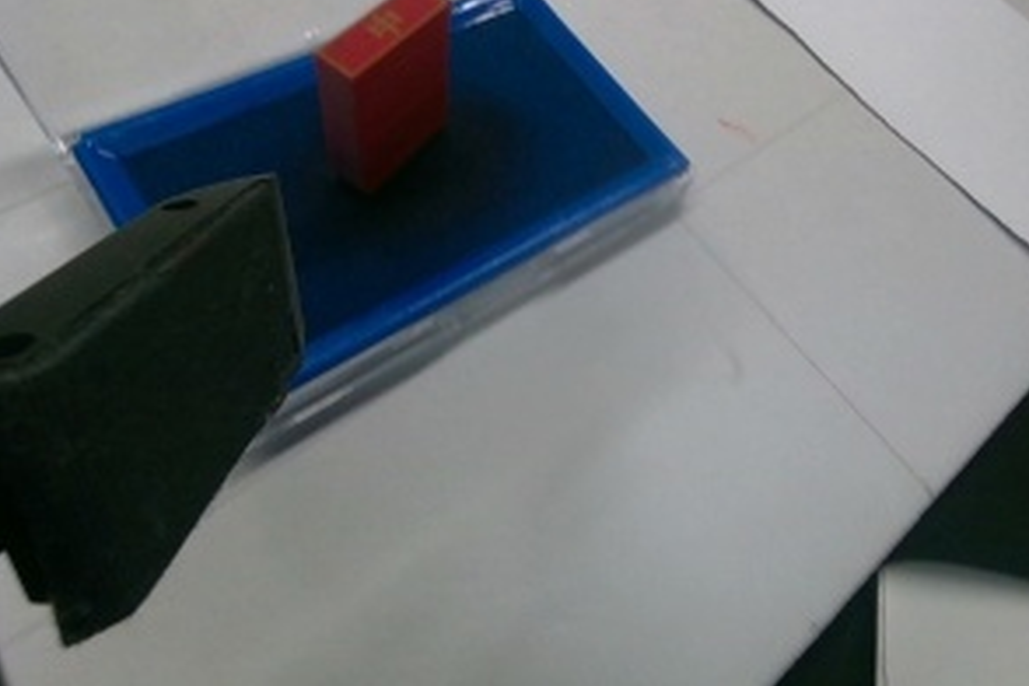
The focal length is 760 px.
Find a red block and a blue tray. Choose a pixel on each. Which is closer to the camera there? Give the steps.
Red block: at (386, 64), depth ≈ 16.3 cm
Blue tray: at (551, 155), depth ≈ 20.8 cm
Depths: 16.3 < 20.8
Closer to the camera: red block
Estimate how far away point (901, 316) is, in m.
0.225
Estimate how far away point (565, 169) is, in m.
0.207
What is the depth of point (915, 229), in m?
0.242
